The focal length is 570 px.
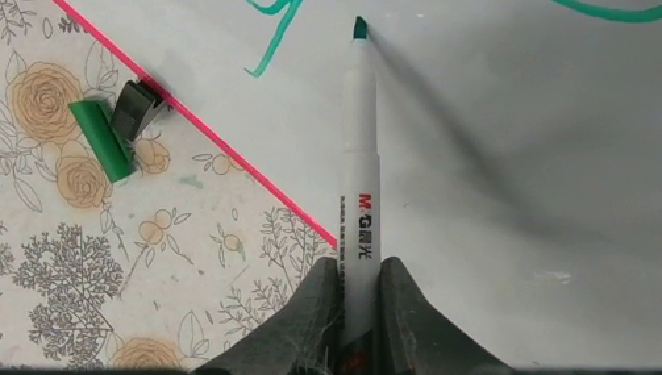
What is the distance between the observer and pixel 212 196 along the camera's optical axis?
0.935ft

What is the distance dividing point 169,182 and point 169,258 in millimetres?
40

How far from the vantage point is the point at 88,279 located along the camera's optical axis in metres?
0.302

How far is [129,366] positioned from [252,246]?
0.322 ft

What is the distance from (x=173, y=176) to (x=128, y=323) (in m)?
0.084

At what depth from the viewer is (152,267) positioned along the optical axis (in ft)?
0.973

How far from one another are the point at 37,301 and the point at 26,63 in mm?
124

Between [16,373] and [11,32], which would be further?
[11,32]

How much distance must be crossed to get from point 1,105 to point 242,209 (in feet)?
0.428

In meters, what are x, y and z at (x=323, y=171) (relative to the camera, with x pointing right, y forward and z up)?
(-0.003, 0.246, 0.007)

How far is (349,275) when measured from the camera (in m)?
0.127

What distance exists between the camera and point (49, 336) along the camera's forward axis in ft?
1.023

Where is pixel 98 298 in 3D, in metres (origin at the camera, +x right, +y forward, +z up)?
(-0.122, 0.304, -0.058)

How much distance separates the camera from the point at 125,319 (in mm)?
304

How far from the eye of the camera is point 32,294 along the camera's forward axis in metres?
0.308

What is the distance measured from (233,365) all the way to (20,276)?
0.900 feet

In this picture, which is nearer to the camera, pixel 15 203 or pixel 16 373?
pixel 16 373

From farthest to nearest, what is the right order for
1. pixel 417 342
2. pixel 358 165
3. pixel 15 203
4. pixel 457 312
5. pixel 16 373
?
pixel 15 203 > pixel 457 312 > pixel 358 165 > pixel 417 342 > pixel 16 373

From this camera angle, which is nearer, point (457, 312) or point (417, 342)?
point (417, 342)

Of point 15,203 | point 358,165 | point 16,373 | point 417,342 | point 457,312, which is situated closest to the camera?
point 16,373

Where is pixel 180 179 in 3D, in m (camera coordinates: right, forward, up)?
(-0.073, 0.286, 0.004)

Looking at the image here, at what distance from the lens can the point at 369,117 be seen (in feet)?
0.454

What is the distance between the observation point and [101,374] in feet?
0.114
